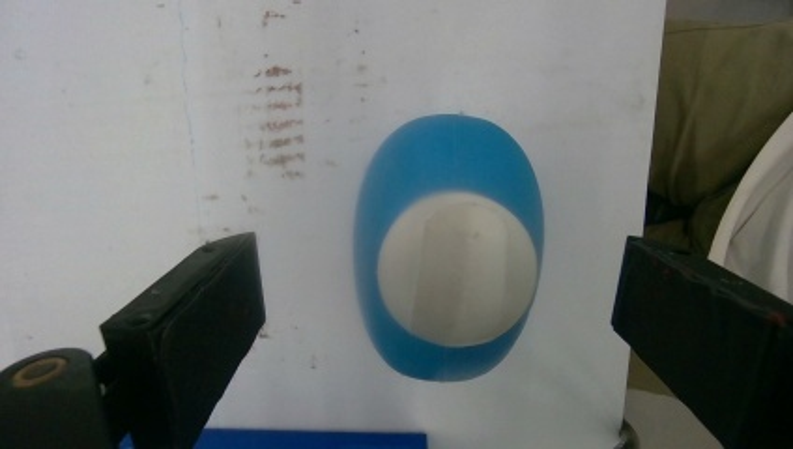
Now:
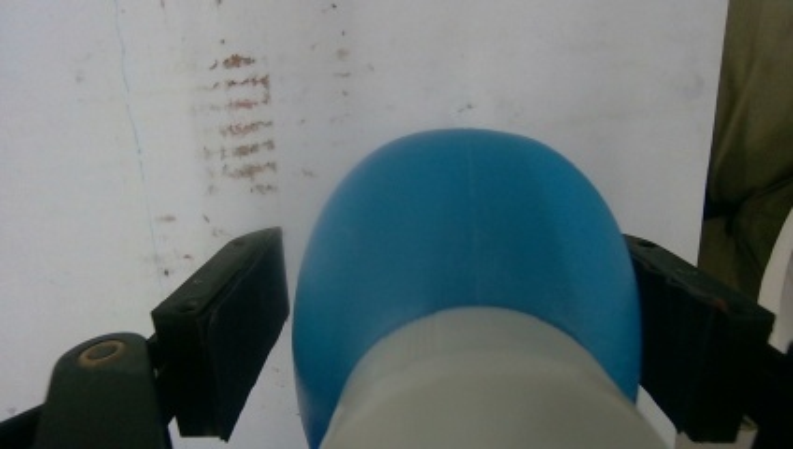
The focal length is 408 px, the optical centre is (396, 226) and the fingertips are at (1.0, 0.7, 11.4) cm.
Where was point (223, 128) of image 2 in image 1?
[262, 124]
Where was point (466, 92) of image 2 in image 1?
[459, 102]
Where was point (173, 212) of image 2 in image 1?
[216, 192]
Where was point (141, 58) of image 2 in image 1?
[198, 67]
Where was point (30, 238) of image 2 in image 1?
[95, 211]
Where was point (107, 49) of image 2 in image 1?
[172, 58]
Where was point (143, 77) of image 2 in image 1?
[199, 81]
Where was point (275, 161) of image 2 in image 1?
[304, 152]
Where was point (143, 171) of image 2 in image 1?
[194, 157]
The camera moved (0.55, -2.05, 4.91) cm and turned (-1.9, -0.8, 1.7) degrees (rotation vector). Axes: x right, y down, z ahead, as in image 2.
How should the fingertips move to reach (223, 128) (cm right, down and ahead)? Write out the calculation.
In image 1: (262, 124)
Lens distortion: small
Without the rotation = (262, 124) rotated by (1.9, 0.8, -1.7) degrees = (264, 114)
Shift in x = 264 − 223 = 41 px
Pixels from centre = 264 − 396 = -132 px
Depth = (focal length × move right − pixels from centre × move ahead) ÷ shift = (408 × 0.55 − (-132) × 4.91) ÷ 41 = (224.4 − (-648.12)) ÷ 41 = 872.52 ÷ 41 = 21.3 cm
Right of the camera = (x − centre x) × depth ÷ focal length = (223 − 396) × 21.3 ÷ 408 = -9.0 cm
Down from the camera = (y − centre y) × depth ÷ focal length = (128 − 226) × 21.3 ÷ 408 = -5.1 cm
Offset = (right, down, depth) − fingertips = (-9.0, -5.1, 21.3) − (1.0, 0.7, 11.4) = (-10.0, -5.8, 9.9) cm
Between the fingers? no
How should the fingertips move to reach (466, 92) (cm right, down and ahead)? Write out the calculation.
In image 1: (459, 102)
Lens distortion: small
Without the rotation = (459, 102) rotated by (1.9, 0.8, -1.7) degrees = (462, 85)
Shift in y = 85 − 92 = -7 px, too small to triangulate
Estimated depth ≈ 20.2 cm
Right of the camera = (x − centre x) × depth ÷ focal length = (466 − 396) × 20.2 ÷ 408 = 3.5 cm
Down from the camera = (y − centre y) × depth ÷ focal length = (92 − 226) × 20.2 ÷ 408 = -6.6 cm
Offset = (right, down, depth) − fingertips = (3.5, -6.6, 20.2) − (1.0, 0.7, 11.4) = (2.5, -7.3, 8.8) cm
Between the fingers? no
